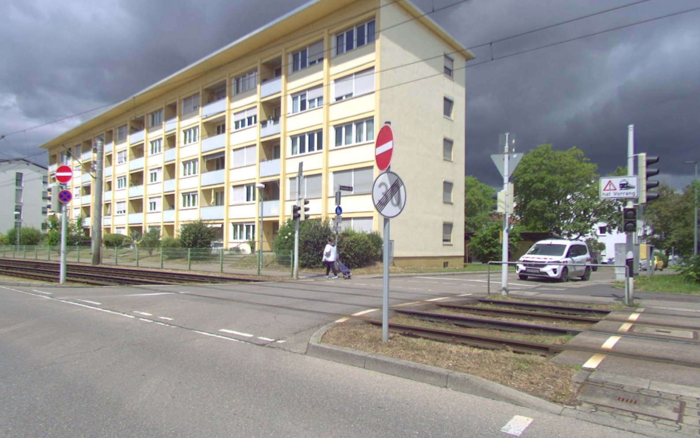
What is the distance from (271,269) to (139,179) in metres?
29.3

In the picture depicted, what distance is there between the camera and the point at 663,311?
974 centimetres

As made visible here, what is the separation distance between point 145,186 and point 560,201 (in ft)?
146

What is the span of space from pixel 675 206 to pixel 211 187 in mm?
58555

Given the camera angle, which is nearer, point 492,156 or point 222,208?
point 492,156

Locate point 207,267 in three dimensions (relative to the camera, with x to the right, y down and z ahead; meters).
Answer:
(-8.04, 2.64, 24.10)

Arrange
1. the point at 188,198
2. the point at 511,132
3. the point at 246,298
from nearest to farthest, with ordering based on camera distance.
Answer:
1. the point at 246,298
2. the point at 511,132
3. the point at 188,198

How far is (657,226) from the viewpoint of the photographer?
59793 millimetres

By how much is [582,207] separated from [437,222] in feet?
102

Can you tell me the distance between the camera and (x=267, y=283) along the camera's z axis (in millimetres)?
14986

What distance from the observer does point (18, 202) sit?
234 feet

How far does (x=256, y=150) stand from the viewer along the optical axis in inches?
1167

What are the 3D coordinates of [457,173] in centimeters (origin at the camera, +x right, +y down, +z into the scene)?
(701, -288, 2964)

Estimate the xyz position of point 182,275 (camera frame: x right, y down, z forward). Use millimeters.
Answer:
(-7370, 2417, 18832)

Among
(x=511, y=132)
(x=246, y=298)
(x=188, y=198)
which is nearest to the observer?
(x=246, y=298)

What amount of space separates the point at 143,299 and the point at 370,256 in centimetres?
1224

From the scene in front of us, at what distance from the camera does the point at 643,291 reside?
13471mm

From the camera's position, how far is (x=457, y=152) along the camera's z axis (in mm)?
29723

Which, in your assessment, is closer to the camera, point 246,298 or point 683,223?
point 246,298

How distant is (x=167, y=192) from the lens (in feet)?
123

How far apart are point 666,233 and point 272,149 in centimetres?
5861

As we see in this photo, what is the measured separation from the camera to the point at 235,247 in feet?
102

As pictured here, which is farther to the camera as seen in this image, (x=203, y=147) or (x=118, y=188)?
(x=118, y=188)
